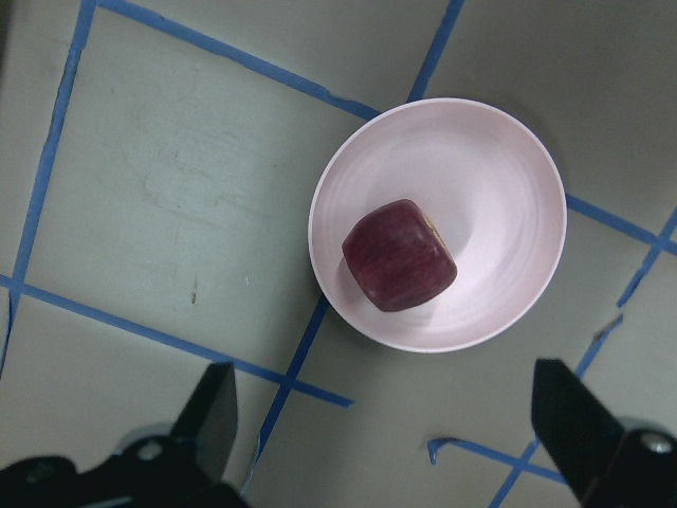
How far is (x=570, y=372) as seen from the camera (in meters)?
0.132

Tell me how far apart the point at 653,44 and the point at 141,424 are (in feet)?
1.713

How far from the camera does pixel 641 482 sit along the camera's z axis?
0.084 meters

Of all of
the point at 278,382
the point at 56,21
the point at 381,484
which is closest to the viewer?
the point at 56,21

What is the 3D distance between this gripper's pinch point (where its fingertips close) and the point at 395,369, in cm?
28.9

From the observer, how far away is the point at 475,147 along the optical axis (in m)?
0.377

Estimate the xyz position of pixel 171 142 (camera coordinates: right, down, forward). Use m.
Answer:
(-0.132, -0.083, 0.373)

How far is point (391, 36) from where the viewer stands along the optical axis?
0.357 metres

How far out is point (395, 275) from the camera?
32.7 centimetres

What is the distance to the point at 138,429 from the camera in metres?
0.447

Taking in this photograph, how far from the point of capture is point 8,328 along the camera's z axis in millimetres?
414

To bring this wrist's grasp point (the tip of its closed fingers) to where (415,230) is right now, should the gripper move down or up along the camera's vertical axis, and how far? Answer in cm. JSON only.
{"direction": "up", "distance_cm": 5.3}

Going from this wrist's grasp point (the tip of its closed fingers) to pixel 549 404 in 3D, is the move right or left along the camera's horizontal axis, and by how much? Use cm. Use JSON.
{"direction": "right", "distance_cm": 4.2}

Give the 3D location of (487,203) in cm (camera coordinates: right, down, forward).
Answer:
(11.1, -3.8, 39.3)

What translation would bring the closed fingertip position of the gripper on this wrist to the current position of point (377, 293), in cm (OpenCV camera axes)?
(0.9, -1.0, 17.7)

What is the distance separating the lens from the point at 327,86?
365 mm

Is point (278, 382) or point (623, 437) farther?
point (278, 382)

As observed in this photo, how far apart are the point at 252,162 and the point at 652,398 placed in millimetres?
419

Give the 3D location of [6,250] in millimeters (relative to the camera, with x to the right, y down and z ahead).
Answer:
(-272, -1, 394)

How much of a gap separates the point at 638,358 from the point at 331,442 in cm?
28.9

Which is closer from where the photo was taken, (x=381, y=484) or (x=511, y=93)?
(x=511, y=93)

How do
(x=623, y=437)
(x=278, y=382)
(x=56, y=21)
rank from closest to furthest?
(x=623, y=437)
(x=56, y=21)
(x=278, y=382)

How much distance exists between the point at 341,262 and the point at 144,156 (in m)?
0.171

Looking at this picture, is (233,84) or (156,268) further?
(156,268)

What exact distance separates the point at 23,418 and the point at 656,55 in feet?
1.972

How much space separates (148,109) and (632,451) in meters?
0.367

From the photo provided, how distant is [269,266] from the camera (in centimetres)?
40.5
